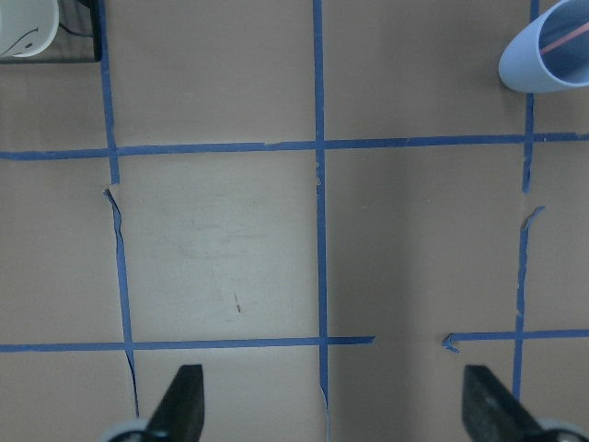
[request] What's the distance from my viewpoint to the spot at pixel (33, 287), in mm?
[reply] 517
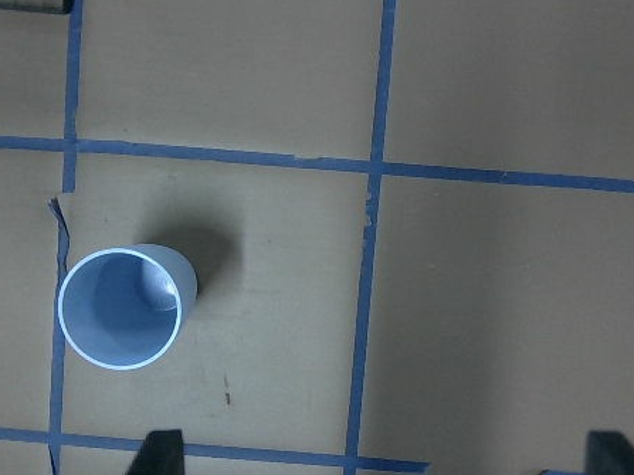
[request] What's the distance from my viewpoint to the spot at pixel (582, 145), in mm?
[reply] 505
